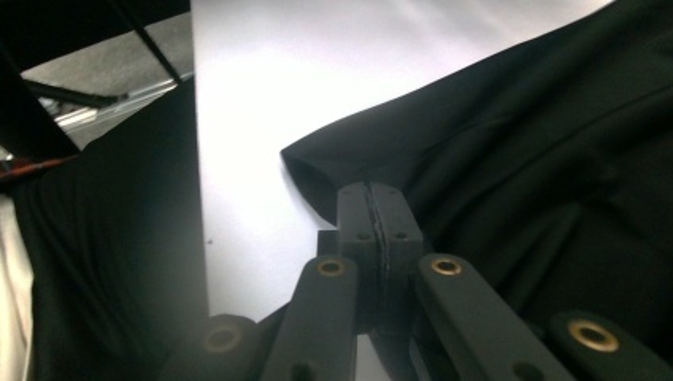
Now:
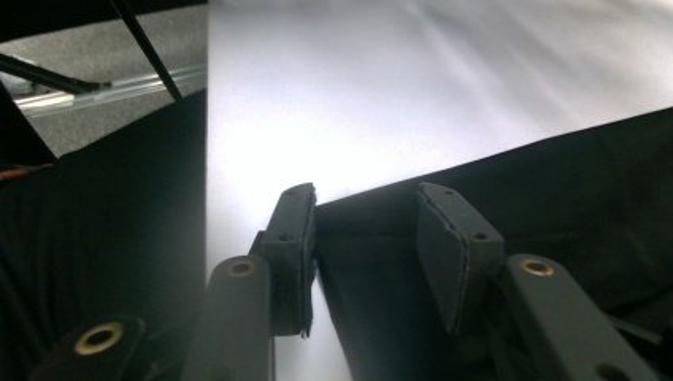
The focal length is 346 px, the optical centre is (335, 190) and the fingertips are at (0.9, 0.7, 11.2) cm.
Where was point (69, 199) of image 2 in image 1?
[96, 177]
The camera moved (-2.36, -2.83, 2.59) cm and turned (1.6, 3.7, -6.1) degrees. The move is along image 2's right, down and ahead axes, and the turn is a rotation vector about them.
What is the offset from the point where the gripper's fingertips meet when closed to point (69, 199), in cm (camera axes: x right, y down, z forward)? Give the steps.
Same point in image 1: (96, 177)
Lens distortion: small
Without the rotation = (96, 177) rotated by (-1.6, -3.7, 6.1) degrees = (64, 159)
Shift in y = 159 - 199 = -40 px
Pixels from centre = 159 - 190 = -31 px
Depth = (focal length * move down - pixels from centre * move ahead) / shift = (346 * (-2.83) - (-31) * 2.59) / (-40) = (-979.18 - (-80.29)) / (-40) = -898.89 / (-40) = 22.5 cm
Right of the camera ≈ -17.5 cm
Down from the camera ≈ 0.6 cm
Offset = (right, down, depth) - fingertips = (-17.5, 0.6, 22.5) - (0.9, 0.7, 11.2) = (-18.4, -0.1, 11.3) cm
Between the fingers? no
